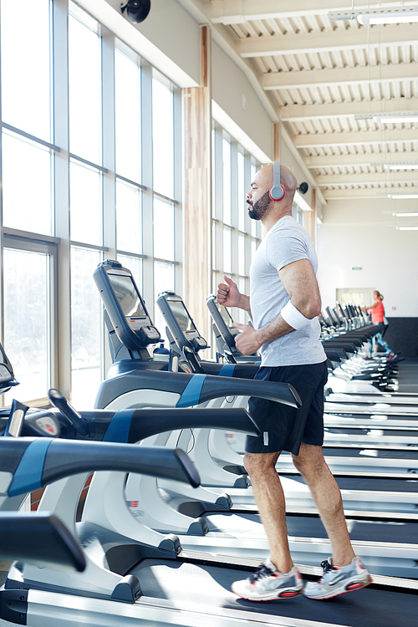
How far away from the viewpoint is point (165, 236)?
284 inches

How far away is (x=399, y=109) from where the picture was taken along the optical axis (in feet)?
36.1

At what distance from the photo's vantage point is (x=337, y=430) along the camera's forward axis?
4836 mm

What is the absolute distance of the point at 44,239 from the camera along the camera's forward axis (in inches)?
181

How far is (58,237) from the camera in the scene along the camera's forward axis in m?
4.82

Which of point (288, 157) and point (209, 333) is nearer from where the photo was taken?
point (209, 333)

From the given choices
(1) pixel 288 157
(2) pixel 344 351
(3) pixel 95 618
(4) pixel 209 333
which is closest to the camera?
(3) pixel 95 618

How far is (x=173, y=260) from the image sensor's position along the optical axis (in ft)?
24.0

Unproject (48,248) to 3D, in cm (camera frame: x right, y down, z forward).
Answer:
(-131, -53, 473)

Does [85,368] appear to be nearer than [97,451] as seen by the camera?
No

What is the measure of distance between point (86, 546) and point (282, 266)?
4.20 feet

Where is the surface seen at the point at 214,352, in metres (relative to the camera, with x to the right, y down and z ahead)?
(0.07, 0.53, 7.87)

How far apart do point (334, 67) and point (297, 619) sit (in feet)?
30.3

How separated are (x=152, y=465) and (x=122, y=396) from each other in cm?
133

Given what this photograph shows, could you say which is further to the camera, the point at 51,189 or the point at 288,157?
the point at 288,157

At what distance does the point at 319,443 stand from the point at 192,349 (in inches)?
46.7

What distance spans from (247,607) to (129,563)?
1.87ft

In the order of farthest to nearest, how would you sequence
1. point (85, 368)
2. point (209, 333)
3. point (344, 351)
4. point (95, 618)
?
point (209, 333) > point (85, 368) > point (344, 351) > point (95, 618)

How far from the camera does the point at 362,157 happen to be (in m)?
14.3

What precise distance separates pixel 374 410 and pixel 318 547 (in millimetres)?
3303

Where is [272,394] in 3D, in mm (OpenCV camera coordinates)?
(195, 246, 1765)

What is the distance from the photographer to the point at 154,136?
6.95m

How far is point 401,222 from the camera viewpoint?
1744cm
